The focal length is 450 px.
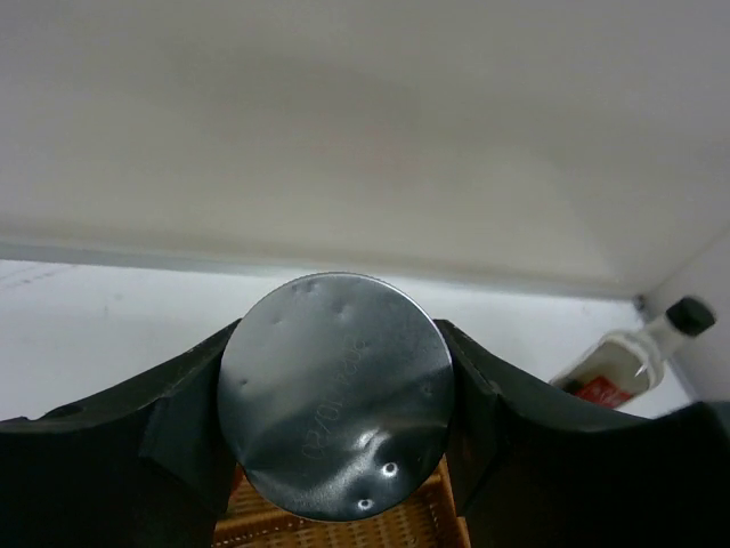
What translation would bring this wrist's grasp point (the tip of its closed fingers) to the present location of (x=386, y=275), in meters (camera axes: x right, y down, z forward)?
(0.048, -0.023, 0.512)

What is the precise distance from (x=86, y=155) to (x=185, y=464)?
0.489 meters

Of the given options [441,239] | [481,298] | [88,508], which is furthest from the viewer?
[481,298]

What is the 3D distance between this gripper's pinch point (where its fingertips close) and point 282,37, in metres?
0.347

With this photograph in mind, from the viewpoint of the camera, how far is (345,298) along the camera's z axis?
111 mm

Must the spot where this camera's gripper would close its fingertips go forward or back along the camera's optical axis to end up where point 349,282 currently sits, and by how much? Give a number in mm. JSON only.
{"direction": "back", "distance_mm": 37}

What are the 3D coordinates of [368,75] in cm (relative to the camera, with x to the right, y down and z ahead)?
(1.2, -19.9, 43.2)

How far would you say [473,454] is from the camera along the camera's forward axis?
9.4cm

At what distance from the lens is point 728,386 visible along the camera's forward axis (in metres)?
0.665

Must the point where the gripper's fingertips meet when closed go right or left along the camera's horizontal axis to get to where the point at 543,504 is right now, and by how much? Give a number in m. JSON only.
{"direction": "right", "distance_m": 0.031}

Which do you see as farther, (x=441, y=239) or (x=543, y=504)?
(x=441, y=239)

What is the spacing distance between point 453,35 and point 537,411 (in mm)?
424

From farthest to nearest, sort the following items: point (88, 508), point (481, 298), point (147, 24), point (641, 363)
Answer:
1. point (481, 298)
2. point (641, 363)
3. point (147, 24)
4. point (88, 508)

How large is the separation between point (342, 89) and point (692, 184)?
492 millimetres

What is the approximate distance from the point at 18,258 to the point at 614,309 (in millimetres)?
865

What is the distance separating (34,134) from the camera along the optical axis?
447 mm

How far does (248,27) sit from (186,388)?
0.389m

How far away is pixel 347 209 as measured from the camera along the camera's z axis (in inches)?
22.41

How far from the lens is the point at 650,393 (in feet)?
2.107

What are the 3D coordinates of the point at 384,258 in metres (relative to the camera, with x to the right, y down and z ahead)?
(0.041, -0.032, 0.652)

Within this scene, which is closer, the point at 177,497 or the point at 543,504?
the point at 543,504

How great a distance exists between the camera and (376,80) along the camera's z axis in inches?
17.21

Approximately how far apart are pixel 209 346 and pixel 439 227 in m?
0.528

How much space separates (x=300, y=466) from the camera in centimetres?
9.9

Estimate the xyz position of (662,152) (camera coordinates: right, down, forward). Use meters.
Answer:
(0.377, -0.158, 0.543)

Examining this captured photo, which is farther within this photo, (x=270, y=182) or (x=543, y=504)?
(x=270, y=182)

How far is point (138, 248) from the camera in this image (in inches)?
22.79
